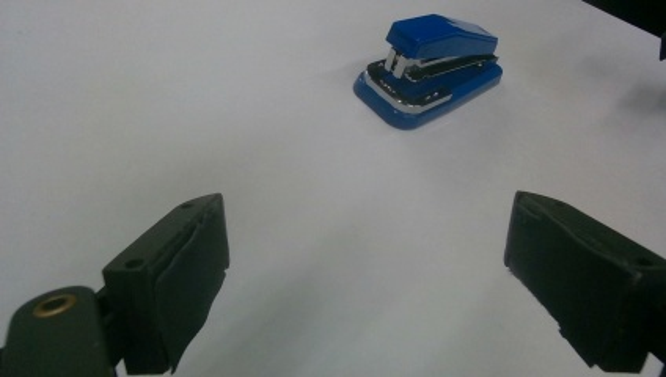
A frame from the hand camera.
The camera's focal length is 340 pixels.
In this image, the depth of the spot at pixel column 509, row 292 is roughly 17 cm.
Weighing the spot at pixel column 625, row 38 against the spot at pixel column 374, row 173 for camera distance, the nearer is the spot at pixel column 374, row 173.
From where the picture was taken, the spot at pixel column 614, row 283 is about 6 cm away.
